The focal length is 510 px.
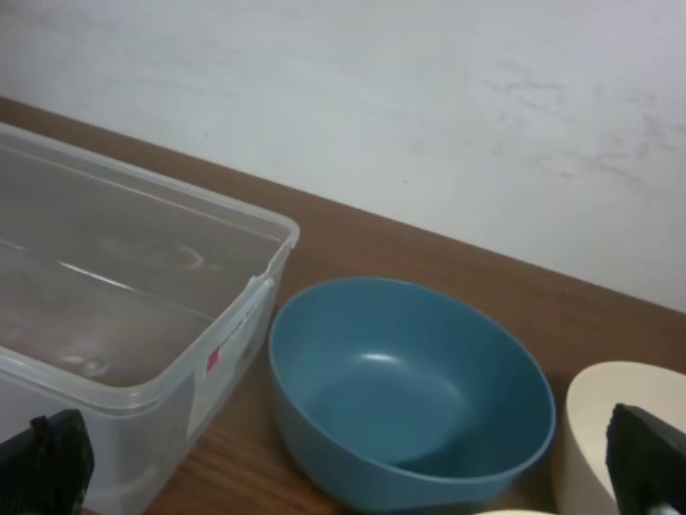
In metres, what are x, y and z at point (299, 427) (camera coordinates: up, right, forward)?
(-0.086, -0.022, 0.257)

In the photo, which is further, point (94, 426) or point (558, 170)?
point (558, 170)

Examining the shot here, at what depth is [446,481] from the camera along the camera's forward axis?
227mm

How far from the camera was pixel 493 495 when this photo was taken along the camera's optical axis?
0.791ft

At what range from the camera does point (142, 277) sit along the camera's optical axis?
391mm

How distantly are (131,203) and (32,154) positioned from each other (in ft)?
0.273

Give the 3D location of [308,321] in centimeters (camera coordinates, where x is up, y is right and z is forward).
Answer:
(-4.2, -2.3, 33.5)

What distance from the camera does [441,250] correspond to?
601mm

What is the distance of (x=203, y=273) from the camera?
37.2 cm

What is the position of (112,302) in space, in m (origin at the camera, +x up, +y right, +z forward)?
(-0.034, -0.174, 0.381)

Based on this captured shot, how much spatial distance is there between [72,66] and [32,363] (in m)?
0.601

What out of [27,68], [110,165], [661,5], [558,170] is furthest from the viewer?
[27,68]

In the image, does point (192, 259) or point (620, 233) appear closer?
point (192, 259)

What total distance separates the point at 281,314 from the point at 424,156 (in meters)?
0.360

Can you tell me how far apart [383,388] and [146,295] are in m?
0.195

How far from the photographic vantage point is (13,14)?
25.71 inches

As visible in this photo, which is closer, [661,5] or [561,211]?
[661,5]

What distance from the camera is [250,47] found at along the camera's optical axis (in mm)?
597

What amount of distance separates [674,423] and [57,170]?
46.8 centimetres

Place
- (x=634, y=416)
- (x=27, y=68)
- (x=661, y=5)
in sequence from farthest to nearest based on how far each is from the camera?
(x=27, y=68) → (x=661, y=5) → (x=634, y=416)

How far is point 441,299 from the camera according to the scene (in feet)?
1.201

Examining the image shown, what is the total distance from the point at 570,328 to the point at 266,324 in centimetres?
32.4

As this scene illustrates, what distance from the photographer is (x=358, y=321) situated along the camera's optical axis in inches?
14.46
